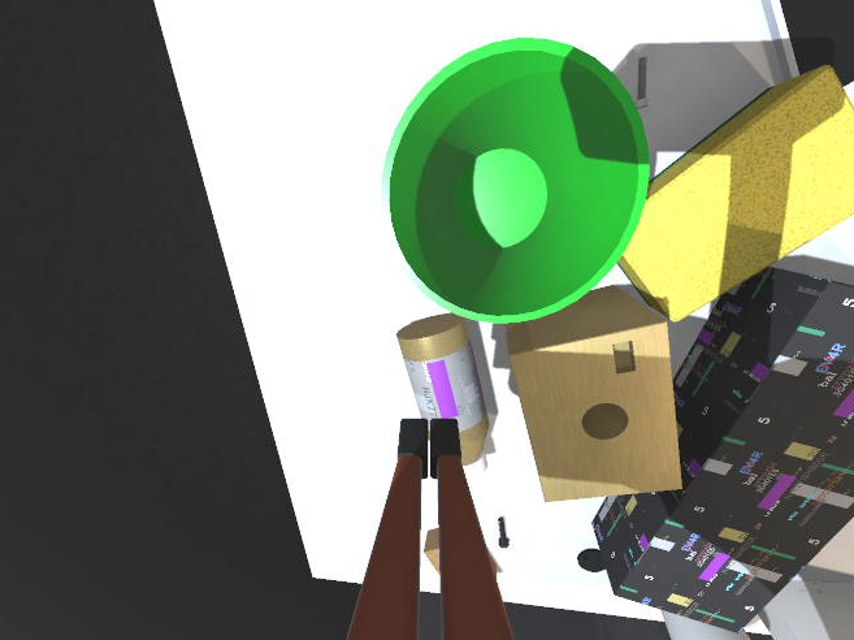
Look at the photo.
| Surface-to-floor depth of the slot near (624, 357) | 0.6 centimeters |
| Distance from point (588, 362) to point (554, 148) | 10.4 centimeters |
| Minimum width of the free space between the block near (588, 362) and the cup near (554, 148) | 2.9 centimeters |
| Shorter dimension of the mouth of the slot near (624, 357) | 0.8 centimeters |
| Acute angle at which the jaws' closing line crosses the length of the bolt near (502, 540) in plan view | 81 deg |
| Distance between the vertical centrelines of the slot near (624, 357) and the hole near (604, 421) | 3.6 centimeters |
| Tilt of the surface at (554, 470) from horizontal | 0 deg |
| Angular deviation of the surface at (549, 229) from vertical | 7 deg |
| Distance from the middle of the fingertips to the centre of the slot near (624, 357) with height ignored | 8.5 centimeters |
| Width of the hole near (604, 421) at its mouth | 2.2 centimeters |
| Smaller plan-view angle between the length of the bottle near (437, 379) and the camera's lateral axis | 75 deg |
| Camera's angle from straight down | 20 deg |
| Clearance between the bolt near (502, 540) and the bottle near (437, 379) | 7.4 centimeters |
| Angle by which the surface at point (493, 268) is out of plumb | 7 deg |
